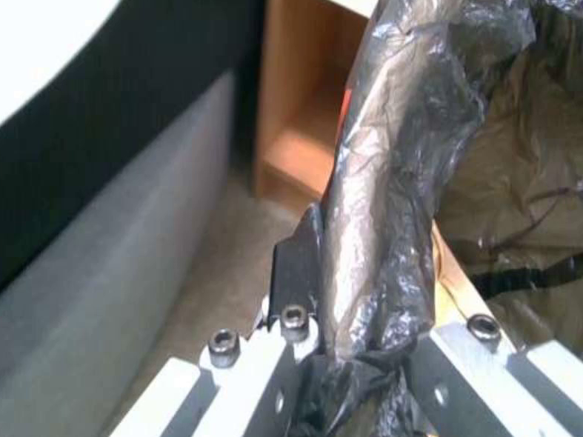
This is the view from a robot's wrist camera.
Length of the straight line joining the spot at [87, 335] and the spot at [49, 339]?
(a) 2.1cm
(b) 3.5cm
(b)
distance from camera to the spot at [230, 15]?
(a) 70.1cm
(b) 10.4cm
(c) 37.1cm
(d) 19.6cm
(c)
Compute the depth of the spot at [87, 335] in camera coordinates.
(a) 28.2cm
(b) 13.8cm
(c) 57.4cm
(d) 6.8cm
(a)
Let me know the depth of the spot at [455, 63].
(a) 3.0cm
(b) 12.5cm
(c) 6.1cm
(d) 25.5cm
(b)
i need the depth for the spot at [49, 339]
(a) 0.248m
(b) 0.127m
(a)
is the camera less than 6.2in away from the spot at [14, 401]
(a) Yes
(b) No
(b)
